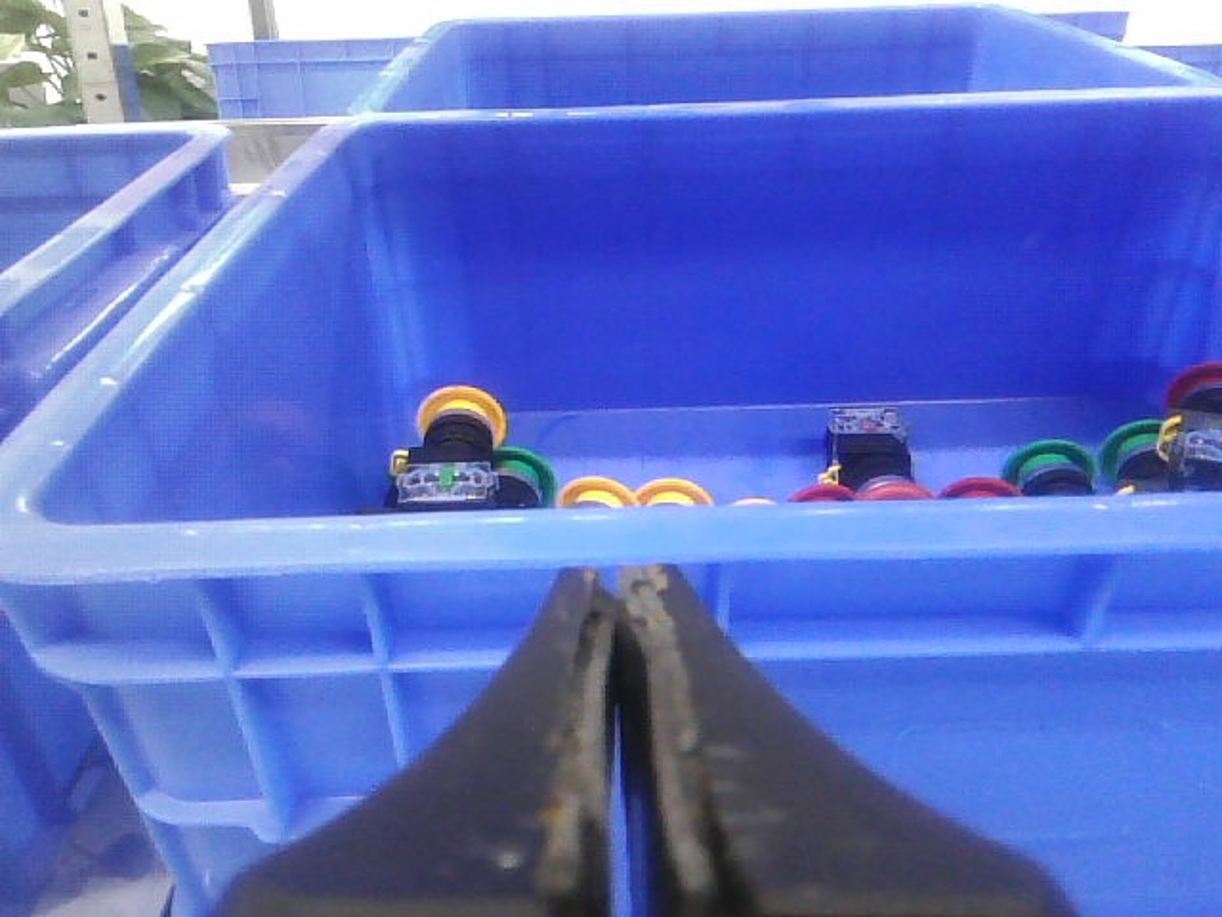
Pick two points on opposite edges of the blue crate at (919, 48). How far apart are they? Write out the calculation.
True size: about 41.8 cm
Opposite edges: (389, 68), (1116, 46)
Size in the image = sqrt((1116 - 389)^2 + (68 - 46)^2) = 727 px
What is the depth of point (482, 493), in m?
0.355
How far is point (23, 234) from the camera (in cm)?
44.7
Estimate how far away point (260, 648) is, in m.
0.179
